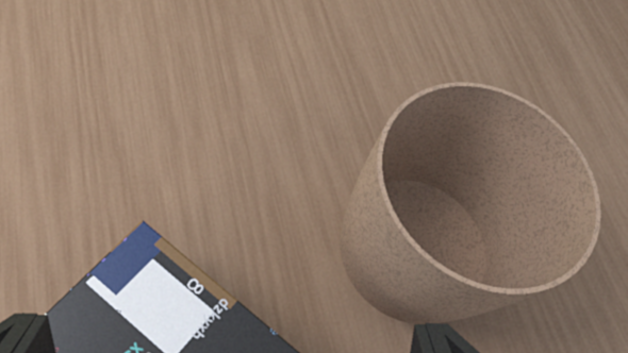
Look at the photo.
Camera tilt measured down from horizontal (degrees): 61 deg
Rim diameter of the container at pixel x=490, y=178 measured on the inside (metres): 0.08 m
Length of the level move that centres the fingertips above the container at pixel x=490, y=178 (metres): 0.11 m
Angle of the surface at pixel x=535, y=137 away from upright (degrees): 1 deg
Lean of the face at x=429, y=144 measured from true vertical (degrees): 4 deg
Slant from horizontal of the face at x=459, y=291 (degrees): 89 deg
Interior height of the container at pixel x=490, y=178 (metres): 0.08 m
